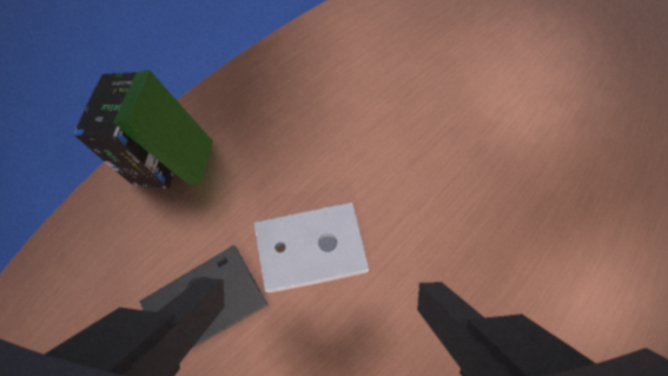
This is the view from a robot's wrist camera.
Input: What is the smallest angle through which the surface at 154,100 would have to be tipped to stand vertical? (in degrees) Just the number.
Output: 11
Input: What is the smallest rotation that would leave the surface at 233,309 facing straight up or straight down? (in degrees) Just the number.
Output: 0
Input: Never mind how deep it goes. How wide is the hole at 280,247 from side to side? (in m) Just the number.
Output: 0.010
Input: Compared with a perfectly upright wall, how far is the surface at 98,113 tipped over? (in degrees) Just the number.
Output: 90
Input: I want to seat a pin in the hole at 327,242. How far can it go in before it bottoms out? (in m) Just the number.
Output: 0.011
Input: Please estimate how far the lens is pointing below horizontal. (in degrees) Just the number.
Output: 67
